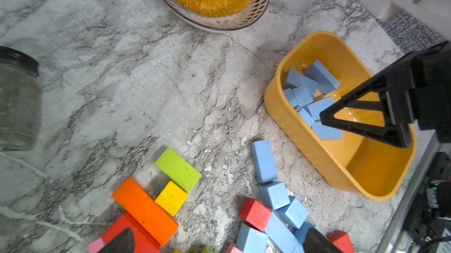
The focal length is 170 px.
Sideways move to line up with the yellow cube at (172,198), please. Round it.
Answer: Left: 5 cm
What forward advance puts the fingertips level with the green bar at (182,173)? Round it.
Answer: About 12 cm
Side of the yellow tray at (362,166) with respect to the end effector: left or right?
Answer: Right
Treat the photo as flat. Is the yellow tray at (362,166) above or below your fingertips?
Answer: Above
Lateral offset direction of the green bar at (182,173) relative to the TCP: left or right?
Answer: Left
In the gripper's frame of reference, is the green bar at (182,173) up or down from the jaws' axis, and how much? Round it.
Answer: Down: 6 cm
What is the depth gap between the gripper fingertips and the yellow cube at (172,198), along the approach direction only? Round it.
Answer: About 9 cm
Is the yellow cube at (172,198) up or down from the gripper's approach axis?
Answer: Down
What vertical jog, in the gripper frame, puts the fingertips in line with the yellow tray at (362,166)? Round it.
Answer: Down: 9 cm
